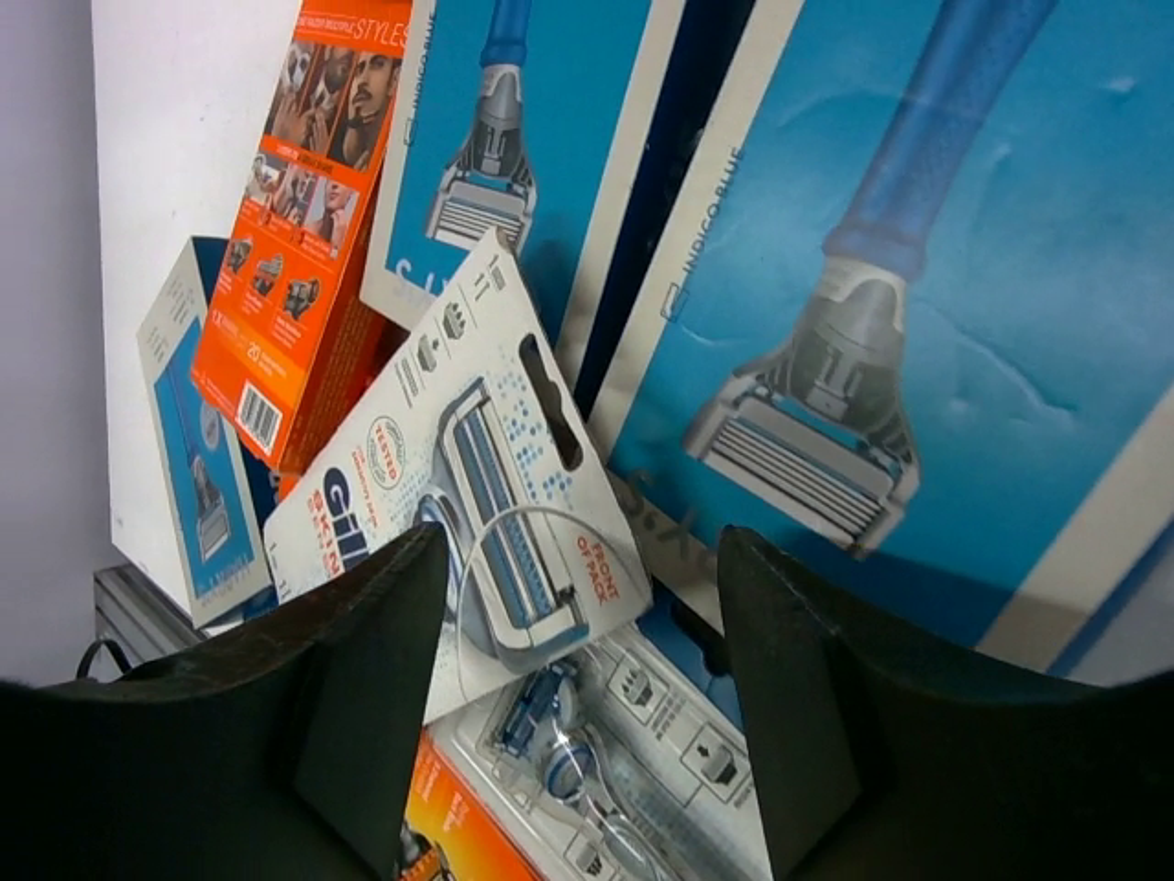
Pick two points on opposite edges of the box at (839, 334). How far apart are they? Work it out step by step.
True span ≈ 10.4 cm
Endpoints: (624, 334), (1162, 334)
Span in the image = 1162 − 624 = 538 px
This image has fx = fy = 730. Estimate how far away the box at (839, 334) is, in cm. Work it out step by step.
Depth = focal length × true span ÷ span in the image = 730 × 10.4 ÷ 538 = 14.1 cm
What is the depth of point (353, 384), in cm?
27.5
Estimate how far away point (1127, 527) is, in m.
0.113
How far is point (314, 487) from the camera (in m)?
0.269
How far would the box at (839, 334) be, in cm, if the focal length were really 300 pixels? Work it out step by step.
Depth = focal length × true span ÷ span in the image = 300 × 10.4 ÷ 538 = 5.8 cm
